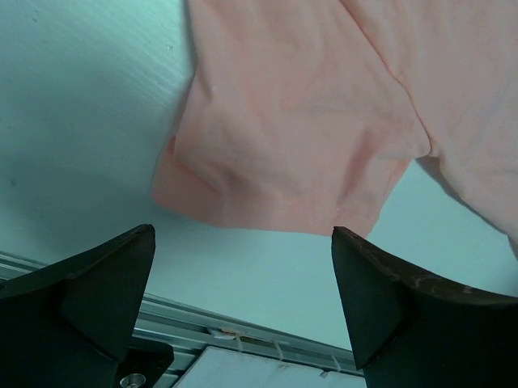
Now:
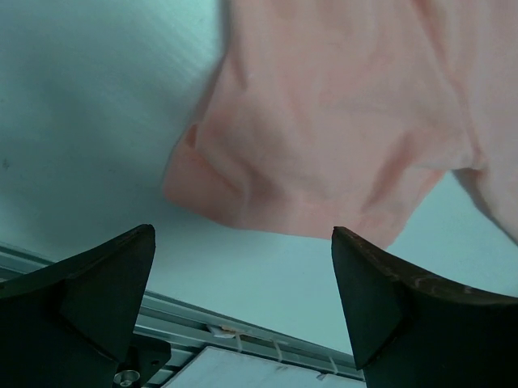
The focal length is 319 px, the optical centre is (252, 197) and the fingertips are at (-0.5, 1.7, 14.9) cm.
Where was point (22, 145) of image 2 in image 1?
[25, 165]
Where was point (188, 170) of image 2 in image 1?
[172, 176]
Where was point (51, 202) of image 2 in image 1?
[53, 214]
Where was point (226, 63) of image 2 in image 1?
[194, 80]
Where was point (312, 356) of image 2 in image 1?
[314, 355]
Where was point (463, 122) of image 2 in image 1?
[413, 114]
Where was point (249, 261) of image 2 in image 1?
[239, 259]
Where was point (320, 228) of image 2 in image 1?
[301, 222]
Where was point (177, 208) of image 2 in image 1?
[166, 211]
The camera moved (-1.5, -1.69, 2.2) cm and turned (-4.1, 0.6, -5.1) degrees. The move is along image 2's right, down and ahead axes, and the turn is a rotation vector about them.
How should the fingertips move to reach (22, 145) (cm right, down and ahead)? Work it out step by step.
Same point in image 1: (25, 165)
Lens distortion: small
Without the rotation = (25, 165) rotated by (4.1, -0.6, 5.1) degrees = (22, 121)
Shift in y = 121 - 145 = -24 px
Pixels from centre = 121 - 197 = -76 px
Depth = (focal length × move down - pixels from centre × move ahead) / shift = (319 × (-1.69) - (-76) × 2.2) / (-24) = (-539.11 - (-167.2)) / (-24) = -371.91 / (-24) = 15.5 cm
Right of the camera ≈ -11.4 cm
Down from the camera ≈ -2.5 cm
From the fingertips = (right, down, depth) - fingertips = (-11.4, -2.5, 15.5) - (-0.5, 1.7, 14.9) = (-10.9, -4.2, 0.6) cm
If I closed now, would that point be between the fingertips? no
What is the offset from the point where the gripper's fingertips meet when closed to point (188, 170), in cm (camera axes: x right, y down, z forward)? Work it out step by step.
Same point in image 1: (172, 176)
Lens distortion: small
Without the rotation = (172, 176) rotated by (4.1, -0.6, 5.1) degrees = (171, 146)
Shift in y = 146 - 170 = -24 px
Pixels from centre = 146 - 197 = -51 px
Depth = (focal length × move down - pixels from centre × move ahead) / shift = (319 × (-1.69) - (-51) × 2.2) / (-24) = (-539.11 - (-112.2)) / (-24) = -426.91 / (-24) = 17.8 cm
Right of the camera = (x - centre x) × depth / focal length = (188 - 252) × 17.8 / 319 = -3.6 cm
Down from the camera = (y - centre y) × depth / focal length = (170 - 197) × 17.8 / 319 = -1.5 cm
From the fingertips = (right, down, depth) - fingertips = (-3.6, -1.5, 17.8) - (-0.5, 1.7, 14.9) = (-3.1, -3.2, 2.9) cm
If I closed now, would that point be between the fingertips? no
